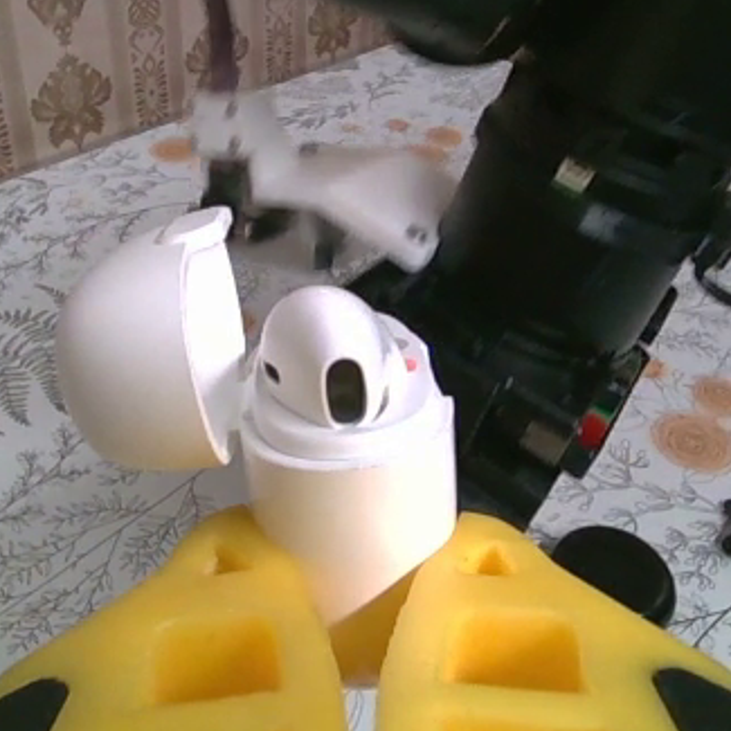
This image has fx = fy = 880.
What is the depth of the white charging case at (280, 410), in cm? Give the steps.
True size ≈ 4.1 cm
Edge pixels: (90, 271), (449, 535)
Size in pixels = √((449 − 90)² + (535 − 271)²) = 446 px
Depth = focal length × true size ÷ size in pixels = 880 × 4.1 ÷ 446 = 8.1 cm
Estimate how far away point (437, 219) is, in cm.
22.5
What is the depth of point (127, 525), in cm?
36.6
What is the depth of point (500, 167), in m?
0.199
